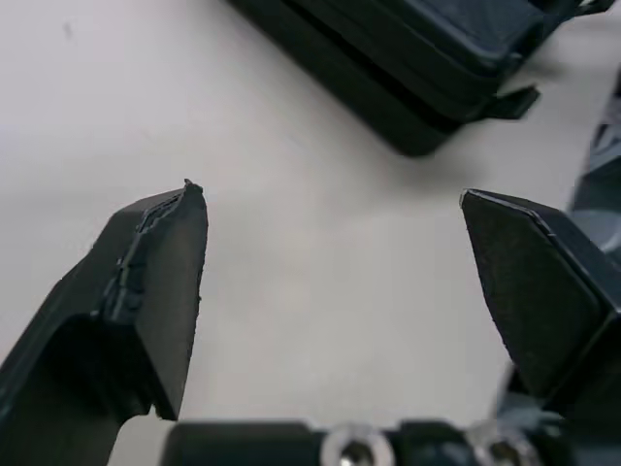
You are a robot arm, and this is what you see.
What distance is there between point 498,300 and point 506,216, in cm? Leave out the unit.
1.8
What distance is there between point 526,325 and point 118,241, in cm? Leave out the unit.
7.6
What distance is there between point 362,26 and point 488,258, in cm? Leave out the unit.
15.5
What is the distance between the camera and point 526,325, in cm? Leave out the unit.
7.2
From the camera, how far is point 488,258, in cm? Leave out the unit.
8.5
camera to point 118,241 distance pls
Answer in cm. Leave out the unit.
6.5
